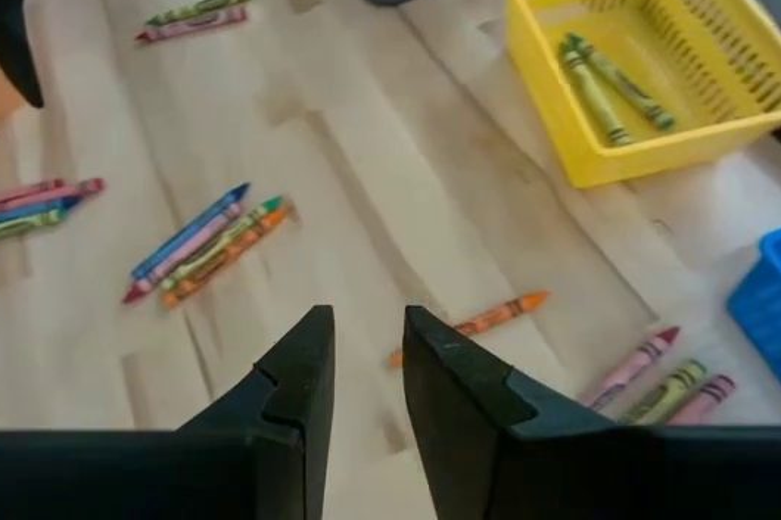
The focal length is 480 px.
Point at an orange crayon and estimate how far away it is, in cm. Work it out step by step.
Position in the image: (181, 290)
Endpoints: (164, 304), (291, 206)
Size in pixels = √((291 - 164)² + (304 - 206)²) = 160 px
Real size ≈ 9.7 cm
Depth = focal length × real size / size in pixels = 480 × 9.7 / 160 = 29.1 cm
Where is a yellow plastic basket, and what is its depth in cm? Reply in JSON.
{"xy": [696, 43], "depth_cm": 28.3}
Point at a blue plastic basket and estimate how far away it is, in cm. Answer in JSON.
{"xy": [768, 298], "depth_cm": 20.9}
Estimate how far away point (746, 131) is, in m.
0.23
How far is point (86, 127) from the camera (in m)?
0.36
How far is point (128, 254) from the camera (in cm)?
30.7
